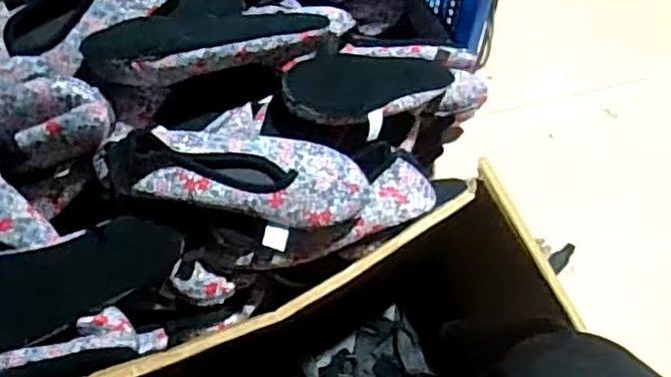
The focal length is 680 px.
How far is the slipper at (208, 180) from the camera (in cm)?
64.4
